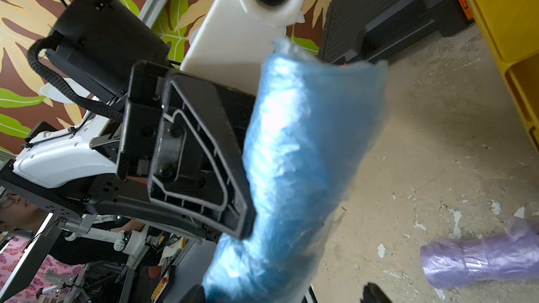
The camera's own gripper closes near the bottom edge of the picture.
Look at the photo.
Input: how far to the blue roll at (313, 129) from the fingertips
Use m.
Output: around 0.064 metres
